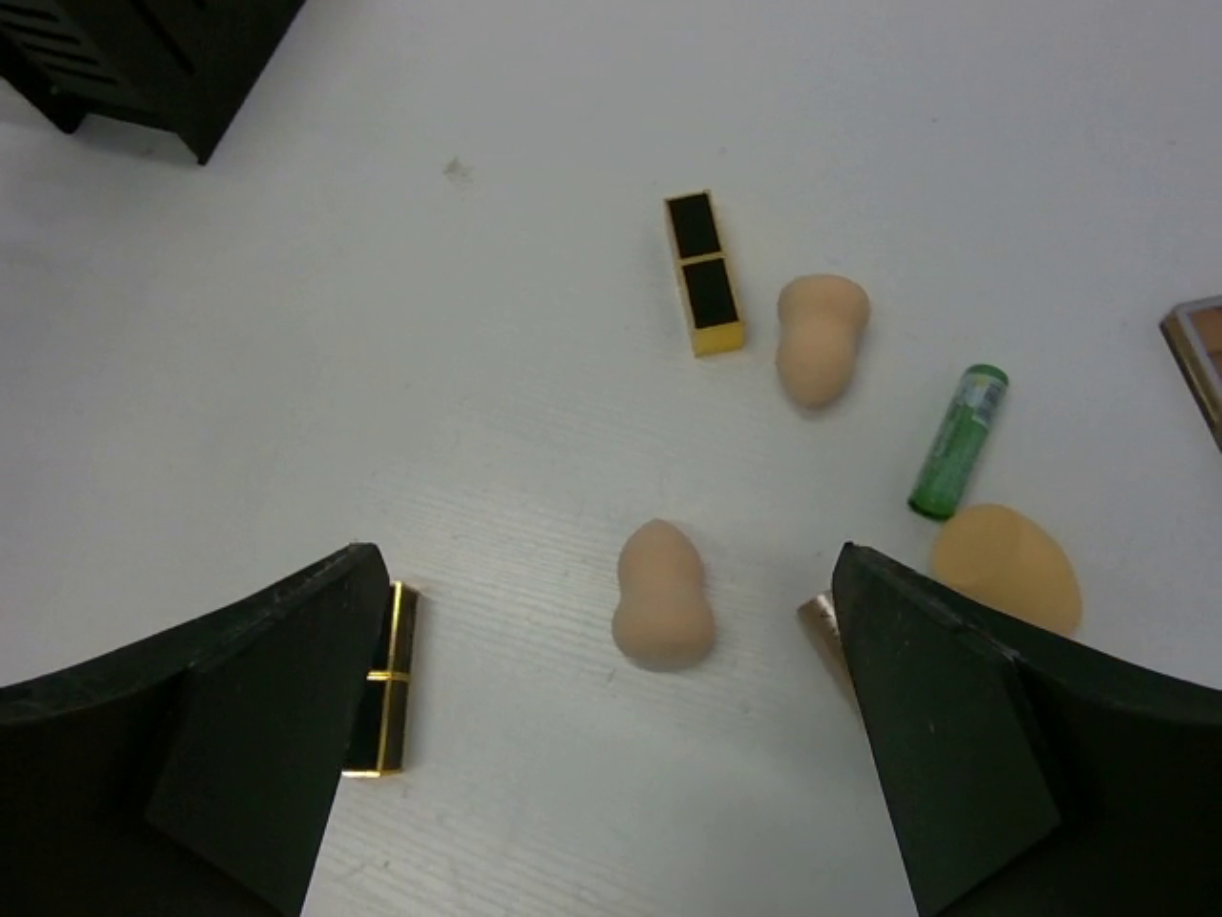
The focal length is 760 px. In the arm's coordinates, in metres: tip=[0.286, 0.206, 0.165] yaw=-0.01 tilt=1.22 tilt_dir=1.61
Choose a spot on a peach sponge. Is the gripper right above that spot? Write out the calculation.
Peach sponge: pixel (663, 597)
Where the gripper would land: (656, 644)
Error right in the picture: about 0.003 m
Error up in the picture: about 0.017 m
Picture right, in the arm's axes = (cos(yaw), sin(yaw)) = (cos(-0.01), sin(-0.01)) = (1.000, -0.010)
Picture up, in the arm's axes = (-sin(yaw), cos(yaw)) = (0.010, 1.000)
Move = error right * picture right + error up * picture up = 0.003 * (1.000, -0.010) + 0.017 * (0.010, 1.000) = (0.003, 0.017) m
Target = tip + move = (0.286, 0.206) + (0.003, 0.017) = (0.289, 0.223) m
Length of the move = sqrt(0.003^2 + 0.017^2) = 0.017 m
Lined up (within 0.02 m)? 0.017 < 0.02, so yes
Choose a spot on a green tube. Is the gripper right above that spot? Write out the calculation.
Green tube: pixel (957, 442)
Where the gripper would land: (656, 644)
Error right in the picture: about 0.120 m
Error up in the picture: about 0.078 m
Picture right, in the arm's axes = (cos(yaw), sin(yaw)) = (cos(-0.01), sin(-0.01)) = (1.000, -0.010)
Picture up, in the arm's axes = (-sin(yaw), cos(yaw)) = (0.010, 1.000)
Move = error right * picture right + error up * picture up = 0.120 * (1.000, -0.010) + 0.078 * (0.010, 1.000) = (0.121, 0.077) m
Target = tip + move = (0.286, 0.206) + (0.121, 0.077) = (0.407, 0.283) m
Length of the move = sqrt(0.121^2 + 0.077^2) = 0.143 m
Lined up (within 0.02 m)? 0.143 >= 0.02, so no
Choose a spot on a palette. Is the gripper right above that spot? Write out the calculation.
Palette: pixel (1201, 354)
Where the gripper would land: (656, 644)
Error right in the picture: about 0.224 m
Error up in the picture: about 0.115 m
Picture right, in the arm's axes = (cos(yaw), sin(yaw)) = (cos(-0.01), sin(-0.01)) = (1.000, -0.010)
Picture up, in the arm's axes = (-sin(yaw), cos(yaw)) = (0.010, 1.000)
Move = error right * picture right + error up * picture up = 0.224 * (1.000, -0.010) + 0.115 * (0.010, 1.000) = (0.225, 0.113) m
Target = tip + move = (0.286, 0.206) + (0.225, 0.113) = (0.511, 0.319) m
Length of the move = sqrt(0.225^2 + 0.113^2) = 0.252 m
Lined up (within 0.02 m)? 0.252 >= 0.02, so no
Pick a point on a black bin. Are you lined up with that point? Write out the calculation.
Black bin: pixel (153, 67)
Where the gripper would land: (656, 644)
Error right in the picture: about -0.248 m
Error up in the picture: about 0.286 m
Picture right, in the arm's axes = (cos(yaw), sin(yaw)) = (cos(-0.01), sin(-0.01)) = (1.000, -0.010)
Picture up, in the arm's axes = (-sin(yaw), cos(yaw)) = (0.010, 1.000)
Move = error right * picture right + error up * picture up = -0.248 * (1.000, -0.010) + 0.286 * (0.010, 1.000) = (-0.245, 0.288) m
Target = tip + move = (0.286, 0.206) + (-0.245, 0.288) = (0.041, 0.494) m
Length of the move = sqrt((-0.245)^2 + 0.288^2) = 0.378 m
Lined up (within 0.02 m)? 0.378 >= 0.02, so no
